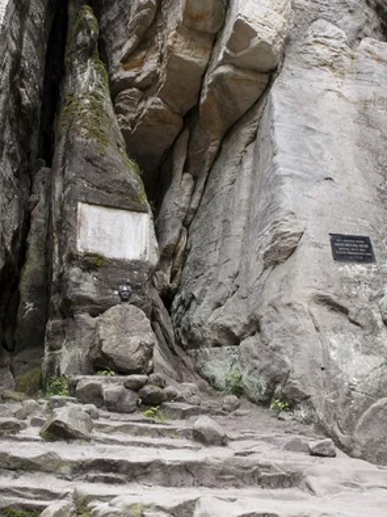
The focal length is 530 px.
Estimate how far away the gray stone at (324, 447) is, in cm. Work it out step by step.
Opposite edges: (307, 447), (336, 447)
Physical size ≈ 37.4 cm
Apparent size = 336 − 307 = 29 px
Distance = focal length × physical size / apparent size = 530 × 37.4 / 29 = 683.5 cm
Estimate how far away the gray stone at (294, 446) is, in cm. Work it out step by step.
Opposite edges: (282, 446), (309, 449)
Physical size ≈ 35.9 cm
Apparent size = √((309 − 282)² + (449 − 446)²) = 27 px
Distance = focal length × physical size / apparent size = 530 × 35.9 / 27 = 704.7 cm
